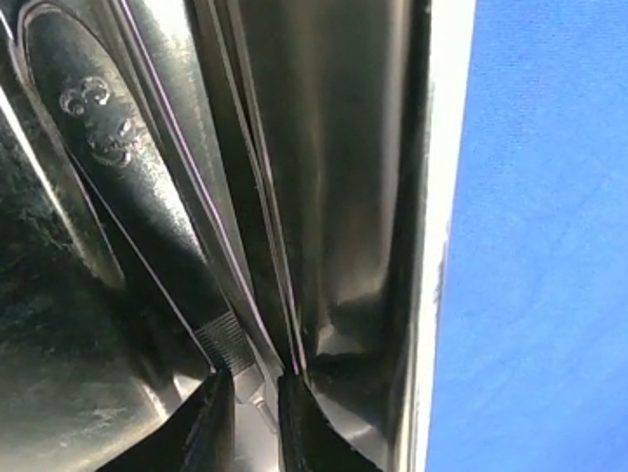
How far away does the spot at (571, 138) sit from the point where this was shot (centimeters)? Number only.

16.4

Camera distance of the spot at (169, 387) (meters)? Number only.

0.145

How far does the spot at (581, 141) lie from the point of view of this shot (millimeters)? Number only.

167

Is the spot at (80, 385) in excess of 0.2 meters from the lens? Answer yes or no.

no

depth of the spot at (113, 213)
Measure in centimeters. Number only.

11.2

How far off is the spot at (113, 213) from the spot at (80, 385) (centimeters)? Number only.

3.9

